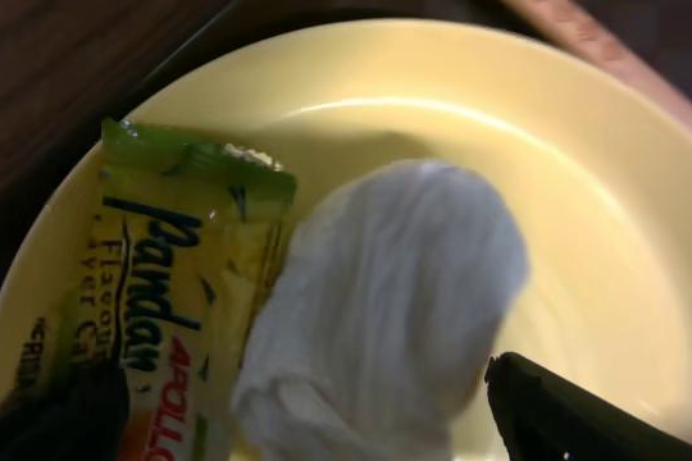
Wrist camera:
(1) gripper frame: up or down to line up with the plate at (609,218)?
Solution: Up
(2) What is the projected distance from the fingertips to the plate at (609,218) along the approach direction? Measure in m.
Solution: 0.020m
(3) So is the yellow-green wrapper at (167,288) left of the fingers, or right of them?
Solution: Left
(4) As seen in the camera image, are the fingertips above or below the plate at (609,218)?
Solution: Below
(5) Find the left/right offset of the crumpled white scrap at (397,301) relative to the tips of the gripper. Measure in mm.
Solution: 21mm to the right
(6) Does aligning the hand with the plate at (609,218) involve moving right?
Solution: Yes
